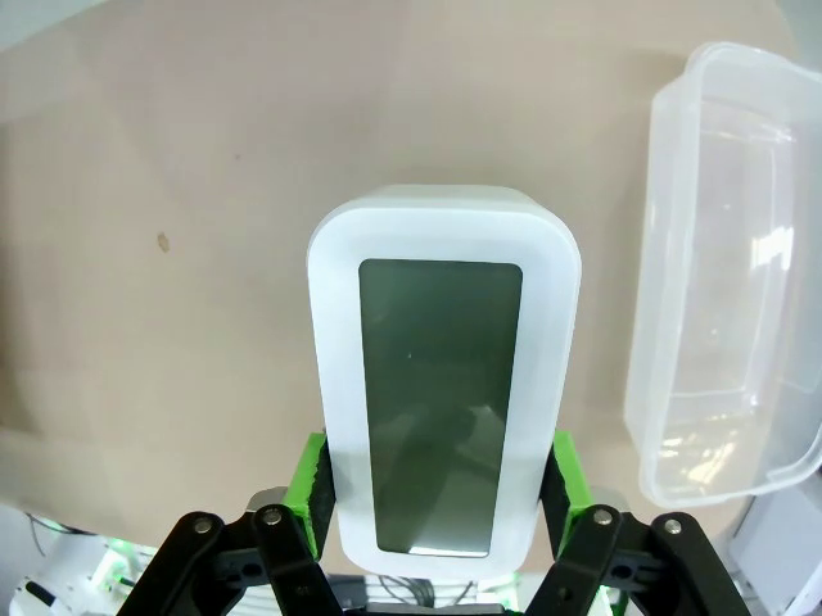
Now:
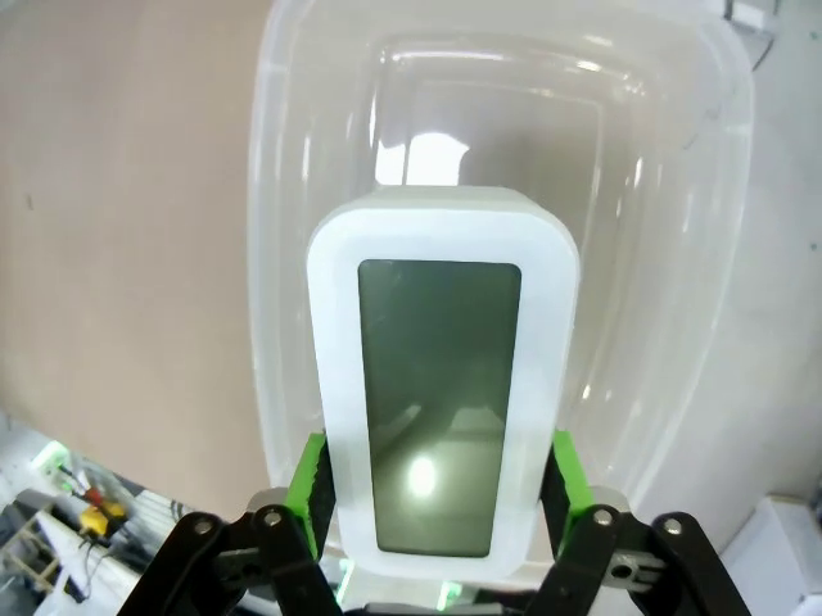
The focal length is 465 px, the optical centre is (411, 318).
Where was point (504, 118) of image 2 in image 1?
[724, 158]
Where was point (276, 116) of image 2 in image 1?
[693, 147]
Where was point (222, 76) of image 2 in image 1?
[505, 104]
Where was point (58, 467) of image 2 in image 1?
[119, 581]
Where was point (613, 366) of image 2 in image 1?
[784, 323]
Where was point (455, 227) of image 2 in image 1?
moved
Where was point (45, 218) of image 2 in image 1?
[199, 262]
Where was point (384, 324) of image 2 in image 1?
moved
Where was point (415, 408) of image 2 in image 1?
moved
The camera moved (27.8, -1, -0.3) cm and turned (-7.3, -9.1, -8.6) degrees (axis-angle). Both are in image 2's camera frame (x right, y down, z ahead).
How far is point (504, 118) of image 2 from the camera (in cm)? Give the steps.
In image 1: (724, 158)
Lens distortion: too large to triangulate
Depth by eye ≈ 25.5 cm
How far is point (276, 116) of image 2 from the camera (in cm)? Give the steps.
In image 1: (693, 147)
Lens distortion: too large to triangulate
Depth by eye ≈ 18.9 cm
